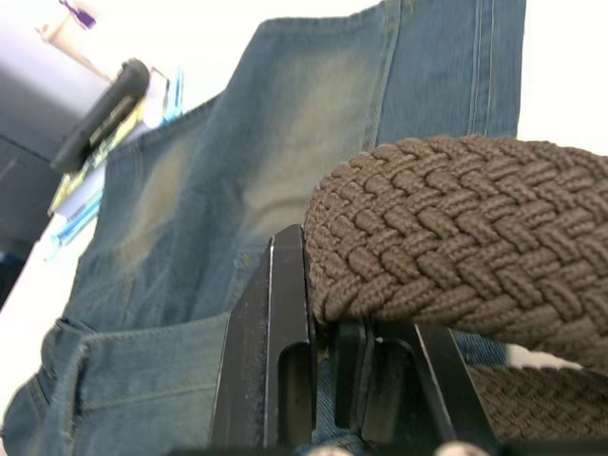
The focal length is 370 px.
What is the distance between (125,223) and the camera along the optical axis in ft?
1.30

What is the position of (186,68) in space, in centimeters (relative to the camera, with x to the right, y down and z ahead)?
(-18.5, -24.7, 58.7)

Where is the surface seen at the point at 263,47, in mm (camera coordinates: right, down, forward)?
(-35, -156, 325)

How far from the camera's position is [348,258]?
0.06 meters

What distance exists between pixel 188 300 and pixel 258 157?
0.369 ft

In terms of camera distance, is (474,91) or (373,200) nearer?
(373,200)

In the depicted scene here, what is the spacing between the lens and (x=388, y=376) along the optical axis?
63mm

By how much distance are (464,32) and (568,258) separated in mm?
184

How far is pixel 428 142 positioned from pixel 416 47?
187 mm

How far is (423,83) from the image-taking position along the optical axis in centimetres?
20.6

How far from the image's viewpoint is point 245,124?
297 millimetres

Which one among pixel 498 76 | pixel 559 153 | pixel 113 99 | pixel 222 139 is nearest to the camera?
pixel 559 153

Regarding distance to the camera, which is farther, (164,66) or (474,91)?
(164,66)

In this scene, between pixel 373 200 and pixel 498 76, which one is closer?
pixel 373 200

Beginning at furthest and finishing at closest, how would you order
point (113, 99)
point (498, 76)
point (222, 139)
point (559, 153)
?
1. point (113, 99)
2. point (222, 139)
3. point (498, 76)
4. point (559, 153)

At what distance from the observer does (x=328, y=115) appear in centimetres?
25.6

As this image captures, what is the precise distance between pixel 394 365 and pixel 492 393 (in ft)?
0.14

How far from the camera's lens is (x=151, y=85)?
0.54 metres

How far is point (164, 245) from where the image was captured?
0.982 feet

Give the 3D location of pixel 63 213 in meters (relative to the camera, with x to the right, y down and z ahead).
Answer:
(-0.369, -0.017, 0.566)

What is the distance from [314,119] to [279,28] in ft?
0.40

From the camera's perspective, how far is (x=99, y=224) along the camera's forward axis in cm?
46.0

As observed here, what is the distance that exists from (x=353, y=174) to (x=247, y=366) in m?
0.04
